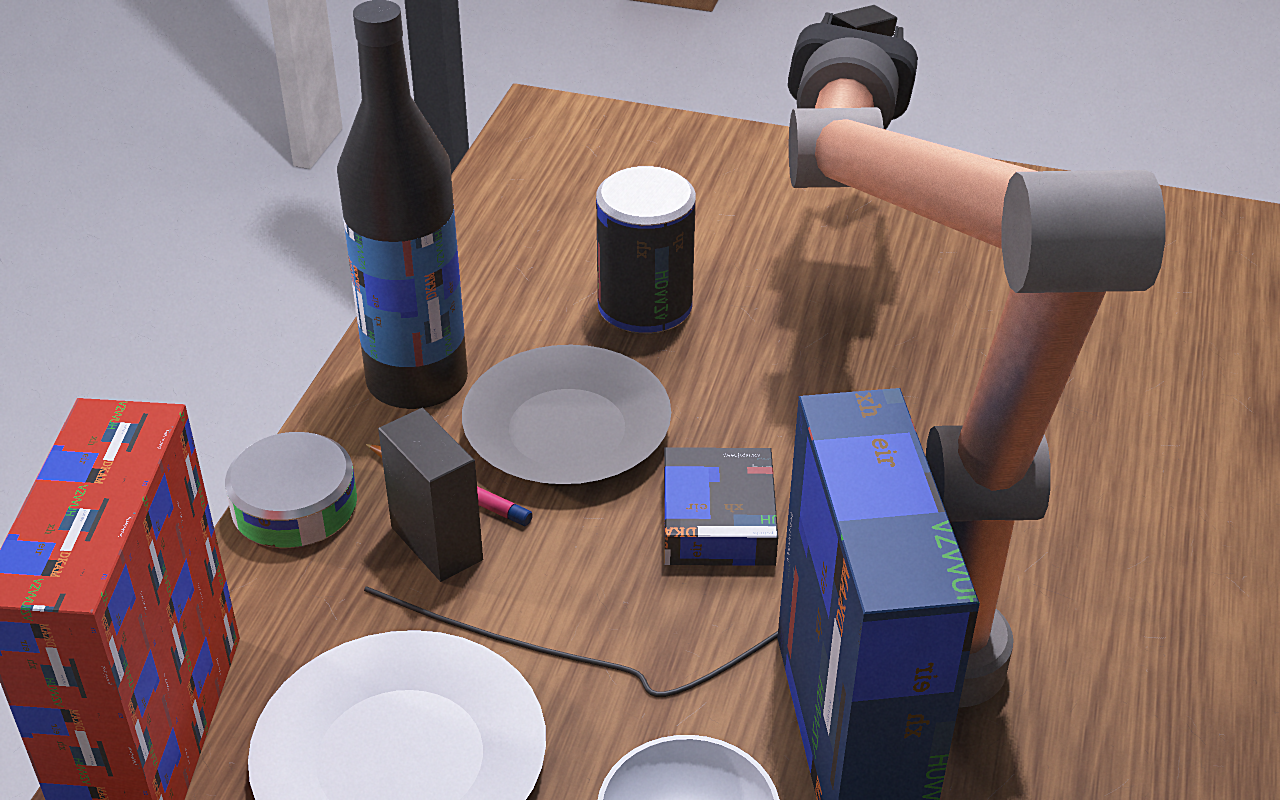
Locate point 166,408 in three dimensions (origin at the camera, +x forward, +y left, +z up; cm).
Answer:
(92.8, 26.1, -0.5)

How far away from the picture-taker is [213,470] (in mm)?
2489

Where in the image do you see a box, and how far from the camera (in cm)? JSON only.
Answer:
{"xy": [431, 493], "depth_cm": 104.6}

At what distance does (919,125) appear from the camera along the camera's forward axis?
3212 mm

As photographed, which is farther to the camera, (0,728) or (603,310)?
(0,728)

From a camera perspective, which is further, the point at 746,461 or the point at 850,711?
the point at 746,461

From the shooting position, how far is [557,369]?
1.24 m

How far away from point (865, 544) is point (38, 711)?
0.43m

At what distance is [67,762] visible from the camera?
2.950ft

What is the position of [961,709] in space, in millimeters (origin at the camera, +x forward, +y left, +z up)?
(1023, -196, -188)

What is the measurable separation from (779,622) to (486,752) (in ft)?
0.66

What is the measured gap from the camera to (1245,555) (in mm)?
1121

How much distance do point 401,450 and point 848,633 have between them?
0.34m

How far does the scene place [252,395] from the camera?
261.6 cm

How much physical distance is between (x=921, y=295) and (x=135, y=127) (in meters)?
2.25

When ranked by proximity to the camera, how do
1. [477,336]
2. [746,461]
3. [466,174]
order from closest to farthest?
[746,461] → [477,336] → [466,174]

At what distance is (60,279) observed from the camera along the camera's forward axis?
283.8cm

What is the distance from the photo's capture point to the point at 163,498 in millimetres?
905
